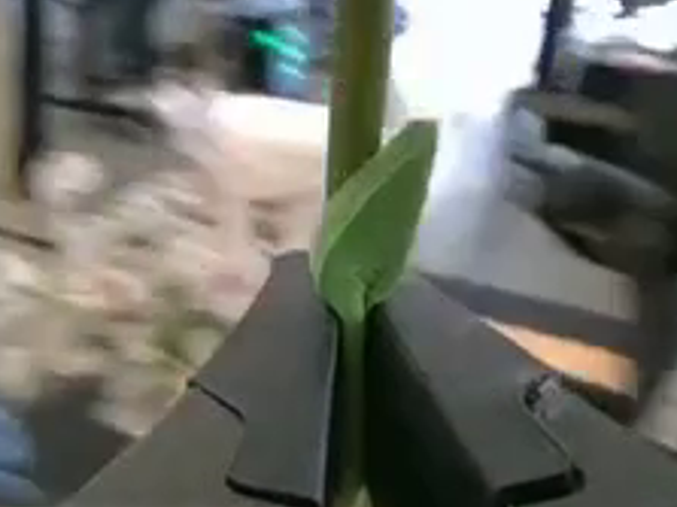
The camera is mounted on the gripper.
How far away from the viewer does the spot at pixel [156, 271] sit? No need to be exact. ~396mm
Measure the spot at pixel [456, 338] to the spot at pixel [156, 271], straight line. No need to be exact. ~322mm
What's the range from the camera to the spot at pixel [629, 19]? No need to be exact. ~1241mm
